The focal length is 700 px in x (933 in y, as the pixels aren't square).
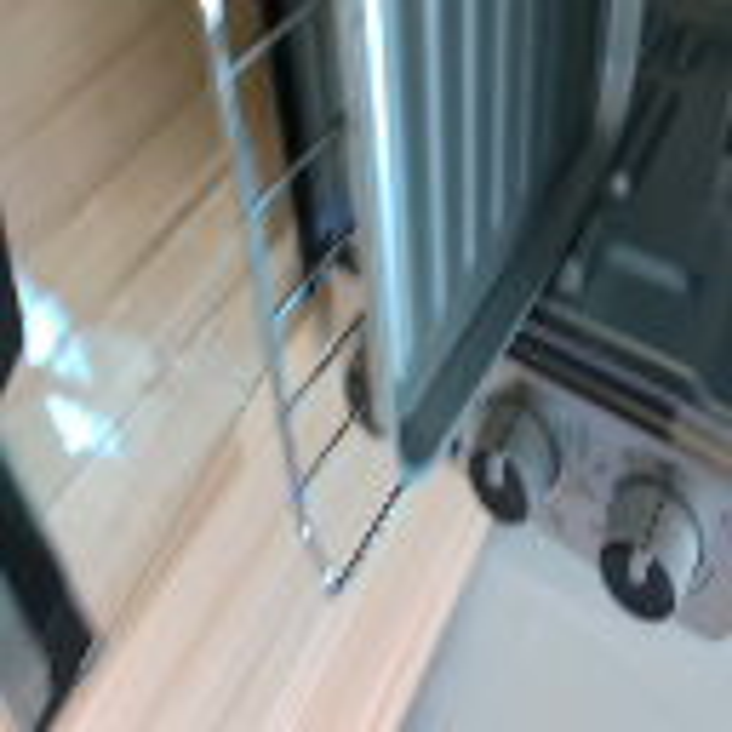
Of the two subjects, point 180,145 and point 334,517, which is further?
point 334,517

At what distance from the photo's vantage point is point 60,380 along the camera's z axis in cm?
24.6

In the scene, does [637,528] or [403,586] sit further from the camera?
[403,586]

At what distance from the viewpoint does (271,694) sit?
16.83 inches

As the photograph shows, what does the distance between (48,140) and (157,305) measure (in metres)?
0.066

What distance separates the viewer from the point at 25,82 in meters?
0.211

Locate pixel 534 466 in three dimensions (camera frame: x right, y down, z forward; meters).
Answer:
(0.070, 0.032, 0.294)

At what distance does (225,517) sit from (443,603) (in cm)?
35.2

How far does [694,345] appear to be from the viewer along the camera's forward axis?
276 mm

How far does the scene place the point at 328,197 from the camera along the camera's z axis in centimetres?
31.7

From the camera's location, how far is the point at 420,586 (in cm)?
59.6

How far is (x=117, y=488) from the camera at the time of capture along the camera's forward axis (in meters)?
0.279

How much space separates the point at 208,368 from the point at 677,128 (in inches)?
9.45

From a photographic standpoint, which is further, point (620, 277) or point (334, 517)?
point (334, 517)

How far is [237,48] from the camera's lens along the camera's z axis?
27.4 centimetres

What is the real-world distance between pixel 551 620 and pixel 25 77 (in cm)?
66.2

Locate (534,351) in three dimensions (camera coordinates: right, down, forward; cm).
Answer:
(6.9, -0.4, 29.0)

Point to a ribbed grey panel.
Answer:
(471, 157)
